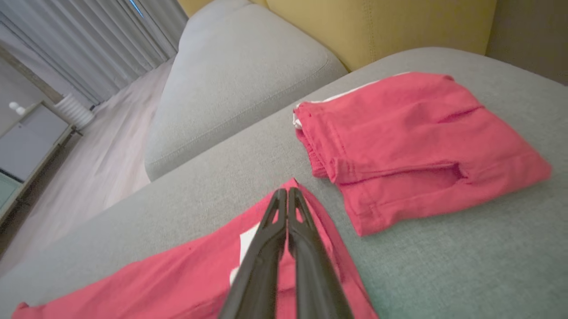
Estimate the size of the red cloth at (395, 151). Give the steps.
Physical size ≈ 15.3 cm
Edge pixels: (314, 175), (502, 121)
Size in the image = √((502 - 314)² + (175 - 121)²) = 196 px
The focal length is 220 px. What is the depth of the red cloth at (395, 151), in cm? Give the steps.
Depth = focal length × physical size / size in the image = 220 × 15.3 / 196 = 17.2 cm
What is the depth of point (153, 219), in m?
0.292
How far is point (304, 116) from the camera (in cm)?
21.8
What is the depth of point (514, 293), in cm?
12.3
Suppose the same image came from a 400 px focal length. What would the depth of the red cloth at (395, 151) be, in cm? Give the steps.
Depth = focal length × physical size / size in the image = 400 × 15.3 / 196 = 31.2 cm
